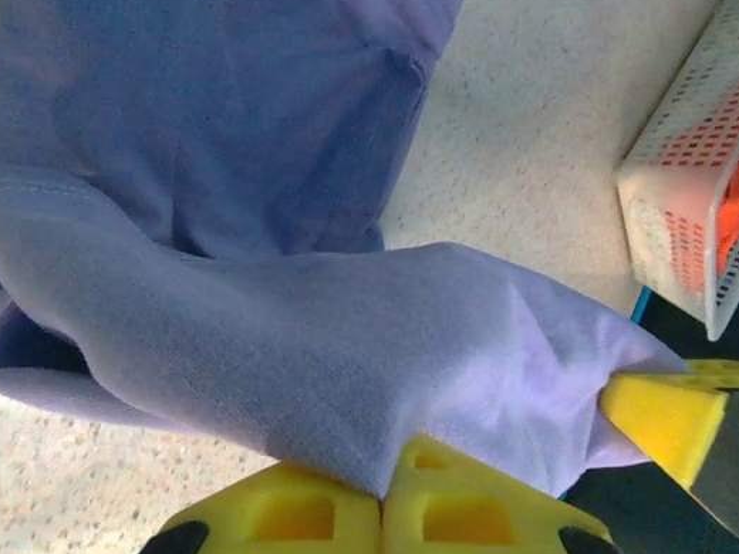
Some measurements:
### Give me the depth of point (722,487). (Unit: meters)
0.182

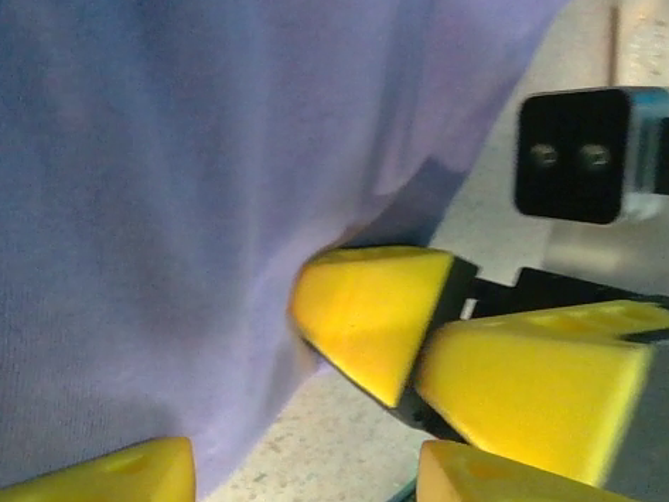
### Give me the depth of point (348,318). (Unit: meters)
0.174

